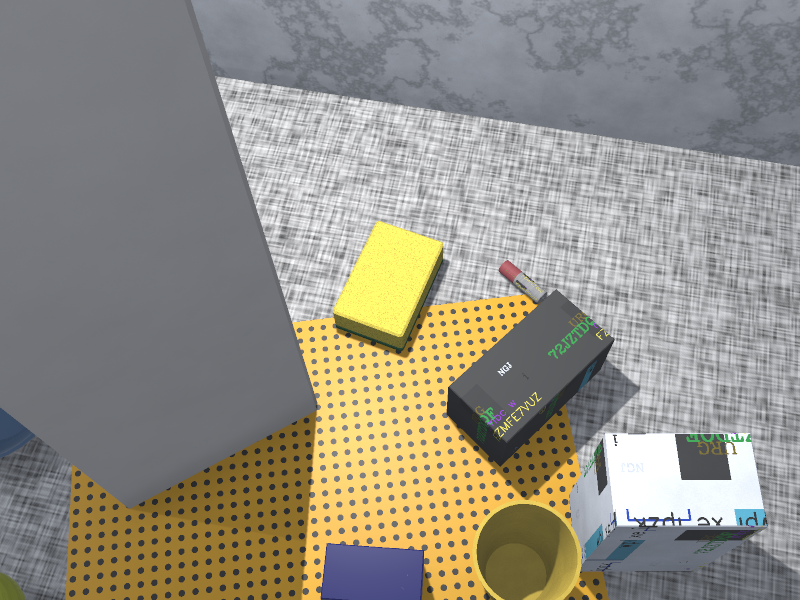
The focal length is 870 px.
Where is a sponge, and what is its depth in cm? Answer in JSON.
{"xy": [389, 285], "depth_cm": 79.4}
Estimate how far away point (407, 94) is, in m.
1.04
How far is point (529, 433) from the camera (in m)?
0.74
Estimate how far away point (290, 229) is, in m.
0.87
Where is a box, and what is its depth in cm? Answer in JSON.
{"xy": [666, 501], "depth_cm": 56.7}
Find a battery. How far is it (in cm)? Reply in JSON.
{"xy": [522, 281], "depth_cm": 81.6}
